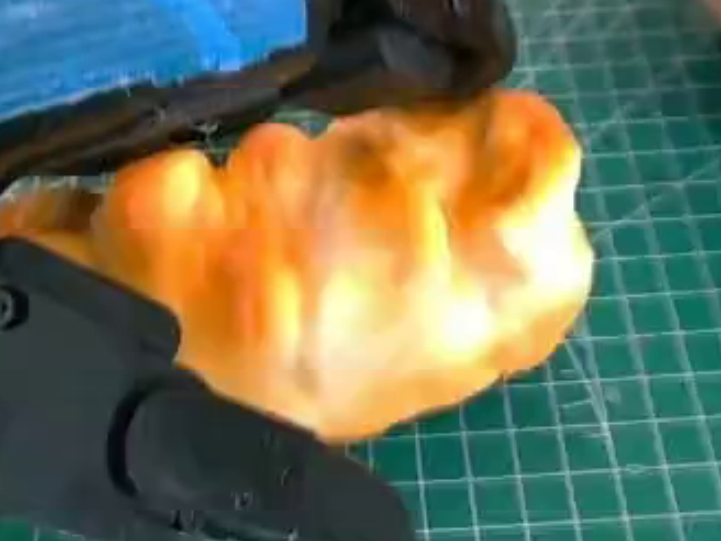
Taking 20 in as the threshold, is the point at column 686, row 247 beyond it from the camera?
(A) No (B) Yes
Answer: A
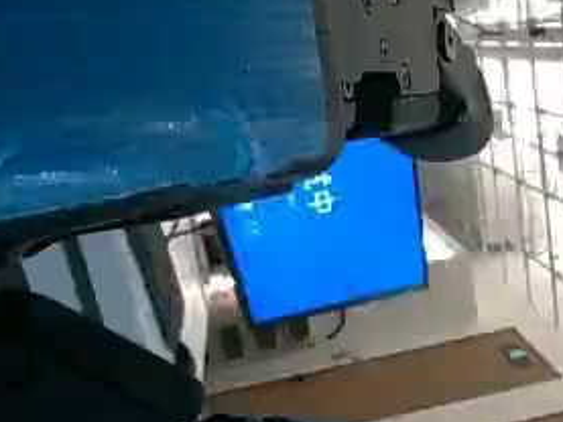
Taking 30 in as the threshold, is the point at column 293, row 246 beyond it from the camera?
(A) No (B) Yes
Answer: B
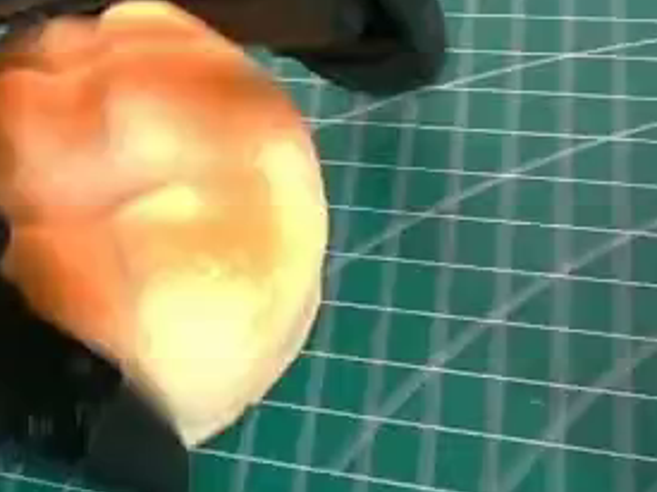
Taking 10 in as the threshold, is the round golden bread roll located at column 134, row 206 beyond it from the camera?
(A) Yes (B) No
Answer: B
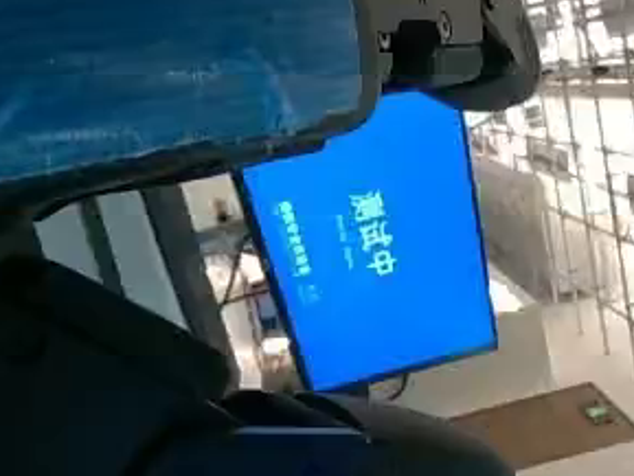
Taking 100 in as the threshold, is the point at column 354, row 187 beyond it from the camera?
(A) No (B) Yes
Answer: A
